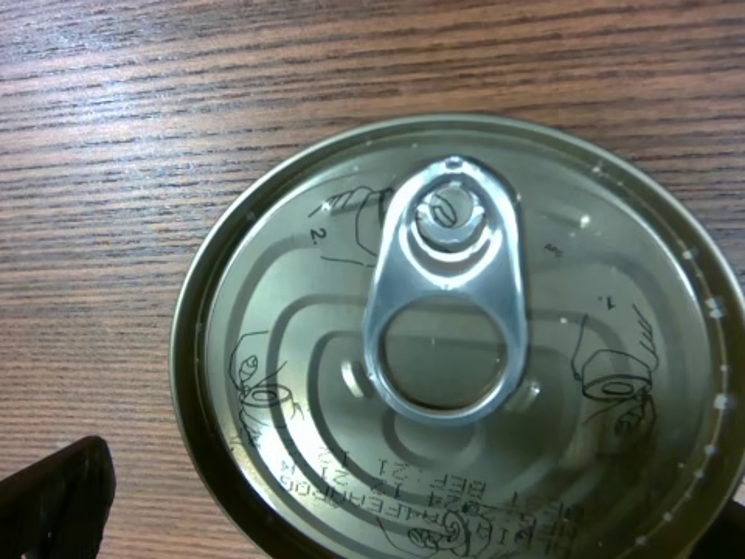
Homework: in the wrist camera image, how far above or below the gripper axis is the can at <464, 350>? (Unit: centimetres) up by 3.2
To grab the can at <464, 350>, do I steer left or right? right
